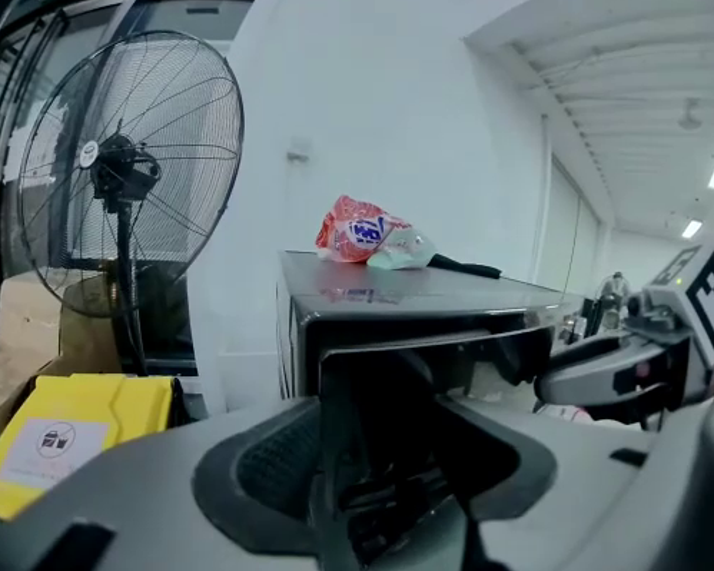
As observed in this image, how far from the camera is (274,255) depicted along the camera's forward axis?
2.700ft

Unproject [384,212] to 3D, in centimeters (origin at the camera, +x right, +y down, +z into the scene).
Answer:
(6.4, -17.6, 49.9)

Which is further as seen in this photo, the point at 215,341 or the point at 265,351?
the point at 215,341

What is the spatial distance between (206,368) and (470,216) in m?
1.54

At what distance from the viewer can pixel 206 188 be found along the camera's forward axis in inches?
26.28

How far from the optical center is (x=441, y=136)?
3.139 ft

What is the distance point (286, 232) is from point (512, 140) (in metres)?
1.68

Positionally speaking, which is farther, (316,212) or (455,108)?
(455,108)

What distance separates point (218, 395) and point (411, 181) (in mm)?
1325

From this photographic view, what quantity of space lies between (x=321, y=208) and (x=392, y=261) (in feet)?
1.87

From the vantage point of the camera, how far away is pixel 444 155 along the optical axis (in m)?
0.99

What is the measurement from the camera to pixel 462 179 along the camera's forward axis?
3.503 feet

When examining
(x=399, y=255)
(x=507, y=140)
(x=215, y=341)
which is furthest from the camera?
(x=507, y=140)

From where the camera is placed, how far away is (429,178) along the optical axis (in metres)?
0.99

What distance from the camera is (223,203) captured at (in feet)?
1.46

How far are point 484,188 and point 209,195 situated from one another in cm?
142.7

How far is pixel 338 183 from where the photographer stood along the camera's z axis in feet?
2.79

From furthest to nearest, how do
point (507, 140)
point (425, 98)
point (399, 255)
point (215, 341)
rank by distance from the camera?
point (507, 140), point (425, 98), point (215, 341), point (399, 255)

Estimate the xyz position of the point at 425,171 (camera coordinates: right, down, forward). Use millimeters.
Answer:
(337, -578, 974)

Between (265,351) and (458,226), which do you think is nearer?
(265,351)

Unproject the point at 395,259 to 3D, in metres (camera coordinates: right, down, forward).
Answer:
(0.072, -0.049, 0.398)

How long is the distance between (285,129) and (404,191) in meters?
0.58

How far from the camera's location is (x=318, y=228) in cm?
86.7
